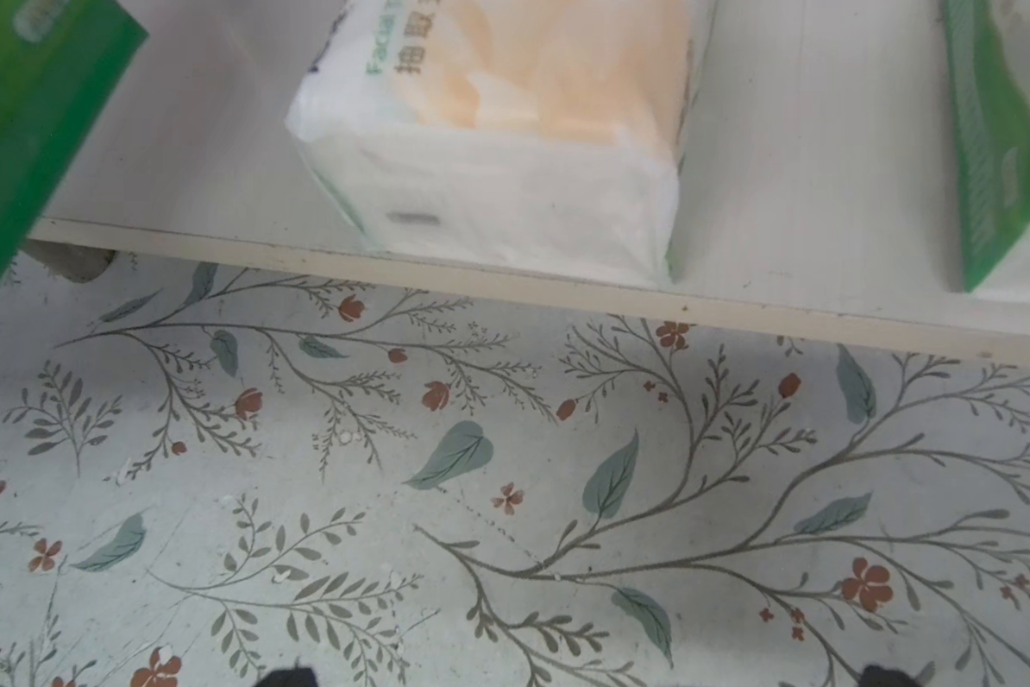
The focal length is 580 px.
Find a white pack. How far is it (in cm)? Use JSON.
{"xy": [486, 116], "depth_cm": 11.8}
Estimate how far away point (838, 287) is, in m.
0.161
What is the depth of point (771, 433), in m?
0.215
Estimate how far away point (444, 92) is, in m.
0.119
